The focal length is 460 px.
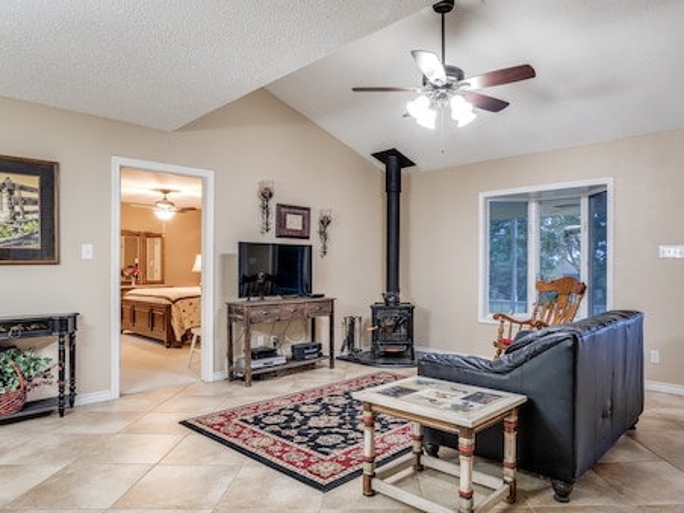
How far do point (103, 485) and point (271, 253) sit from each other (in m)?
2.67

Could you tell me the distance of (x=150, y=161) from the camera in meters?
4.34

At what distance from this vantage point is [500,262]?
555cm

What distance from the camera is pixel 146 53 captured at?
293 centimetres

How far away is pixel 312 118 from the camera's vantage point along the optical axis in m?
5.53

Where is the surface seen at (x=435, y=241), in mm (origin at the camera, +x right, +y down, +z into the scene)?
(1208, -185, 5904)

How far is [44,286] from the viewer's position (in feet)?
12.5

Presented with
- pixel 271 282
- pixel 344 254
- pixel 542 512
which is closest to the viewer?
pixel 542 512

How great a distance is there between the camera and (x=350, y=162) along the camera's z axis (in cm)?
592

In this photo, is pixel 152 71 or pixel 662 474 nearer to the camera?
pixel 662 474

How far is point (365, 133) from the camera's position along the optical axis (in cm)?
556

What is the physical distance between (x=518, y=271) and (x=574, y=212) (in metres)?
0.92

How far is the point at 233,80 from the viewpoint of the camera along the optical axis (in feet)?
10.8

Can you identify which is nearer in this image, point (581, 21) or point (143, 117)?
point (581, 21)

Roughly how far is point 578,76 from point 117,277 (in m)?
4.26

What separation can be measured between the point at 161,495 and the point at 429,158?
462 cm

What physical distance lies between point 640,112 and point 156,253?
28.7 ft

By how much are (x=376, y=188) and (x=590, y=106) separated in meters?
2.77

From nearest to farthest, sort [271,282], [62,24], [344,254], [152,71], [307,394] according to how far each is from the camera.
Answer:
[62,24] → [152,71] → [307,394] → [271,282] → [344,254]

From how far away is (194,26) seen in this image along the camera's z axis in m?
2.62

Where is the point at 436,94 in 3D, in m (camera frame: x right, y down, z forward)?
(0.67, -1.13, 3.28)

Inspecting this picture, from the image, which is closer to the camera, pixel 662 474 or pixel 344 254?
pixel 662 474

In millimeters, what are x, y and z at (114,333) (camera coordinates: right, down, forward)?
(-1946, 675, 4120)
